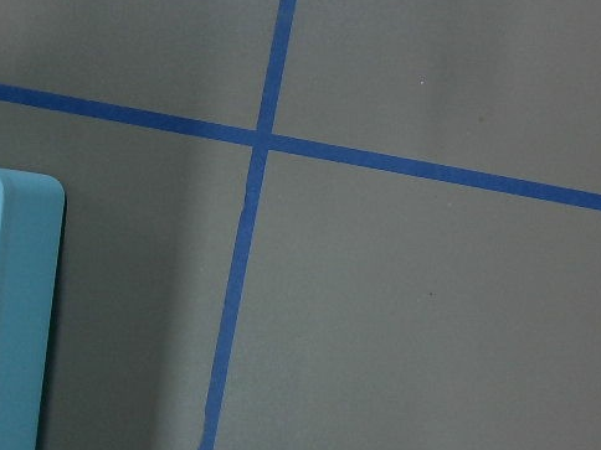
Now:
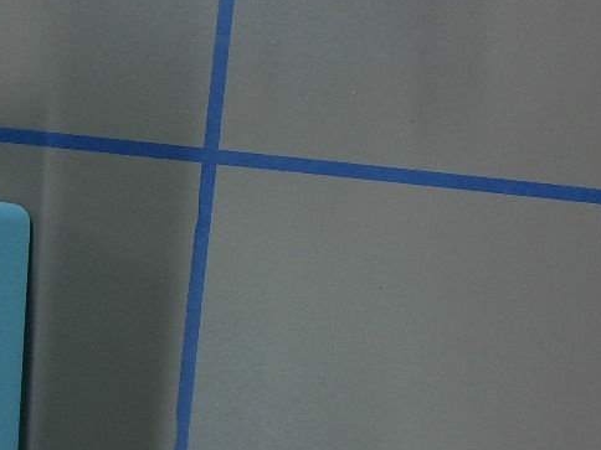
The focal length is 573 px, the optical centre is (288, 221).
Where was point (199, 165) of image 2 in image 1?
[249, 149]
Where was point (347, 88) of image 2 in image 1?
[414, 78]
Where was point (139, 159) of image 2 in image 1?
[185, 137]
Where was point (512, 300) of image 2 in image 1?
[567, 317]
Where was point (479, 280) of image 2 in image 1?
[535, 293]
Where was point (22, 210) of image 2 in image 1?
[58, 183]
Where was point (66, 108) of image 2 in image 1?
[110, 76]
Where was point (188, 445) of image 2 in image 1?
[214, 443]
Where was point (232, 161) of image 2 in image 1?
[285, 147]
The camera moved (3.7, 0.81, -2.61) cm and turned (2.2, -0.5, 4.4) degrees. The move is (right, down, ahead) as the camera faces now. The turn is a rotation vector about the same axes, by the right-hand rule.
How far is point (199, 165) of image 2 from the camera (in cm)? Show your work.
Same point in image 1: (249, 149)
Lens distortion: small
With the camera's turn undone = (249, 149) rotated by (-2.2, 0.5, -4.4) degrees = (250, 174)
Parallax in x = 250 − 199 = 51 px
Pixels from centre = 250 − 288 = -38 px
Depth = (focal length × move right − pixels from centre × move ahead) / parallax = (573 × 3.7 − (-38) × (-2.61)) / 51 = (2120.1 − 99.18) / 51 = 2020.92 / 51 = 39.6 cm
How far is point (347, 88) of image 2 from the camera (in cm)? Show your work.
Same point in image 1: (414, 78)
Lens distortion: small
With the camera's turn undone = (414, 78) rotated by (-2.2, 0.5, -4.4) degrees = (408, 92)
Parallax in x = 408 − 347 = 61 px
Pixels from centre = 408 − 288 = 120 px
Depth = (focal length × move right − pixels from centre × move ahead) / parallax = (573 × 3.7 − 120 × (-2.61)) / 61 = (2120.1 − (-313.2)) / 61 = 2433.3 / 61 = 39.9 cm
